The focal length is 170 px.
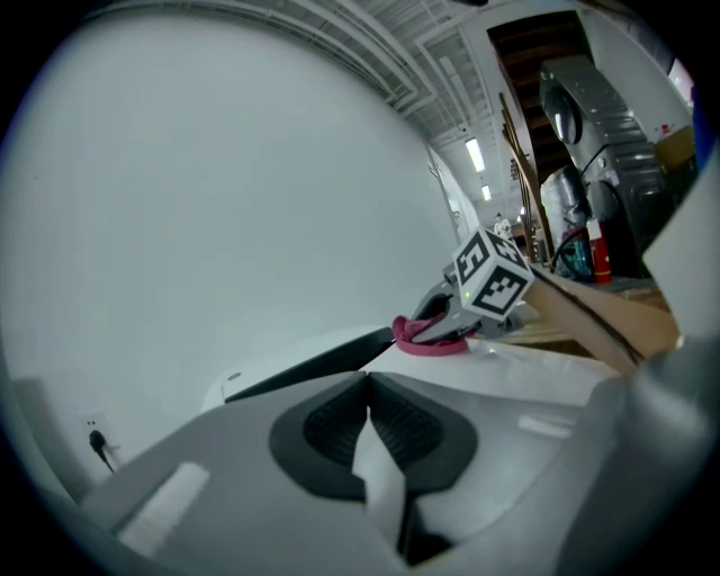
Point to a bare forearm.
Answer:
(596, 321)

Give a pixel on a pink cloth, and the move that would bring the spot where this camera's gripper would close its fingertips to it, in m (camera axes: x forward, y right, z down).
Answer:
[430, 349], offset (0.130, 0.093, 0.040)

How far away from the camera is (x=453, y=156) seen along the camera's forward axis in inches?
102.48

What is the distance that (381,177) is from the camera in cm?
85.8

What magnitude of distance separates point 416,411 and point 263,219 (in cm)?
49.5

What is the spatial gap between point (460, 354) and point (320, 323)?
362mm

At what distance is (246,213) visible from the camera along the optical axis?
14.21 inches

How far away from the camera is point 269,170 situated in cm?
41.1

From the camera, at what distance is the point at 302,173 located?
1.618 feet

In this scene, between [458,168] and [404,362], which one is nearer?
[404,362]

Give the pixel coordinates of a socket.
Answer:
[99, 441]

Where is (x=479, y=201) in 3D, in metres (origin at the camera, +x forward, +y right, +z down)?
(4.314, 3.596, -2.675)

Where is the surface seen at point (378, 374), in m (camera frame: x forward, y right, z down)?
(0.099, 0.009, 0.054)

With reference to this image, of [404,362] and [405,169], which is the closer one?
[404,362]

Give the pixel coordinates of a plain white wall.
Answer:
(226, 191)

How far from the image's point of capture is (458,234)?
1.984 meters

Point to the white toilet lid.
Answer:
(551,377)

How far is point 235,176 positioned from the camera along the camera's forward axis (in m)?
0.340

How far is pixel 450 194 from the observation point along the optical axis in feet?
7.043

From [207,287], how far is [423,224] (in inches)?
49.28

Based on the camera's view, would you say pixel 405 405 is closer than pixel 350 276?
Yes

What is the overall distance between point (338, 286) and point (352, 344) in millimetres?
283
